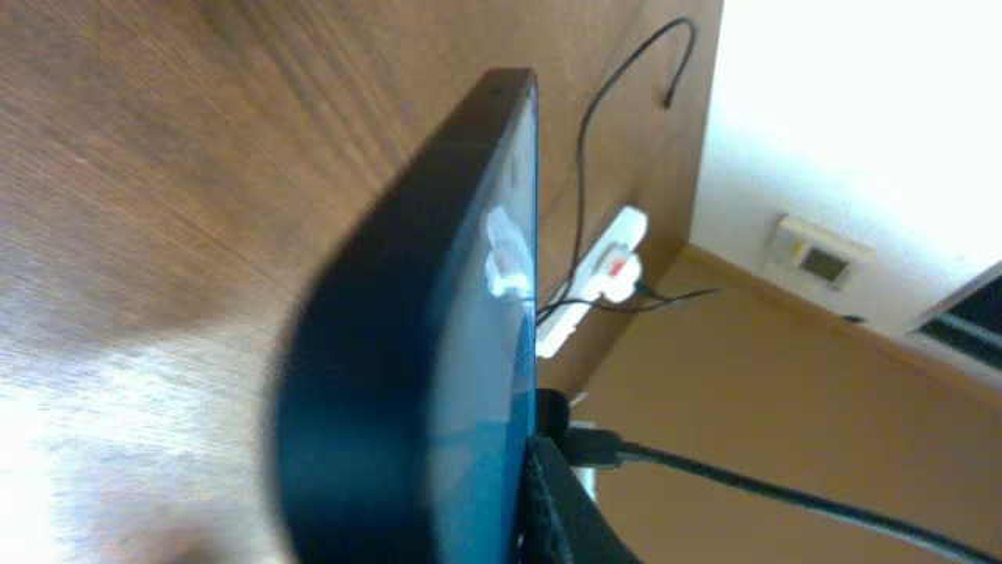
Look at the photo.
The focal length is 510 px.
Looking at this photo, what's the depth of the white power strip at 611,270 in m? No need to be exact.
0.57 metres
